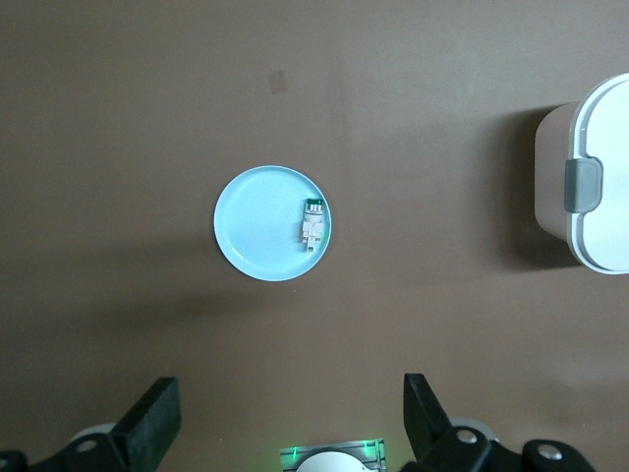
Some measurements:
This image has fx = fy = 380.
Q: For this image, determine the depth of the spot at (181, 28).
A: That's 0.550 meters.
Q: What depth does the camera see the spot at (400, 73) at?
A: Depth: 0.562 meters.
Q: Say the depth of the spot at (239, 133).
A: 0.584 meters.
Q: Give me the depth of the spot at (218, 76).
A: 0.565 meters from the camera.
